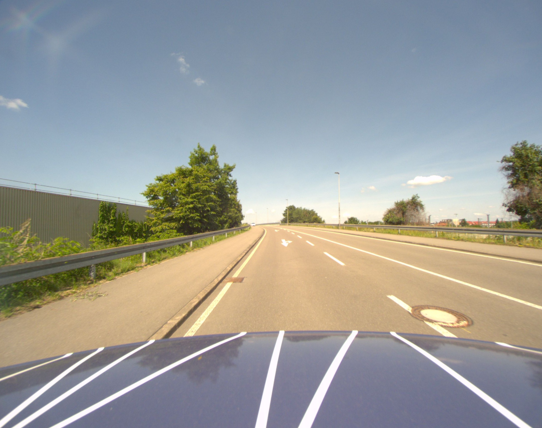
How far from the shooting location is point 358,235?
18.9m

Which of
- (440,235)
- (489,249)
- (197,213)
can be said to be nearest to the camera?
(489,249)

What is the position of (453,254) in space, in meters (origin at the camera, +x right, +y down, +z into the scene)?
(7.69, 1.71, 8.60)

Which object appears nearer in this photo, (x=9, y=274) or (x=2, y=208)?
(x=9, y=274)

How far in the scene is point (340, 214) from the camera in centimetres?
2991

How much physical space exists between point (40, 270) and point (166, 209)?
13.7 meters

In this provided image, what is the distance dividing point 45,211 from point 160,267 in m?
24.5

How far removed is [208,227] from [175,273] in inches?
517

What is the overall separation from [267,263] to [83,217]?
28.4 meters

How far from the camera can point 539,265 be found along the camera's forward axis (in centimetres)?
596

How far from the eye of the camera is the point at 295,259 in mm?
9130

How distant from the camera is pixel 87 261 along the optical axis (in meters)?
5.08

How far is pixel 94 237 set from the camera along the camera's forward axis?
2777cm

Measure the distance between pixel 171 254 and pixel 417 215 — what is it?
22.6 meters

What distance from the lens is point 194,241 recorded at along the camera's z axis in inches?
444

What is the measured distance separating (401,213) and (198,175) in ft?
67.1

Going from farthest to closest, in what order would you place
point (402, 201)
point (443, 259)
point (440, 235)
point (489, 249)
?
point (402, 201) > point (440, 235) > point (489, 249) > point (443, 259)

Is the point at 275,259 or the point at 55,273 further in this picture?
the point at 275,259

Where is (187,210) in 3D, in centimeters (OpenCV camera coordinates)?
(-625, -26, 1678)

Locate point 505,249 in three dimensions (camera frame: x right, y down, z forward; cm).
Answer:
(1038, 155, 895)

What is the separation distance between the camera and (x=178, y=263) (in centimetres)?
836

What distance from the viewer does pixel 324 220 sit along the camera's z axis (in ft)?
167
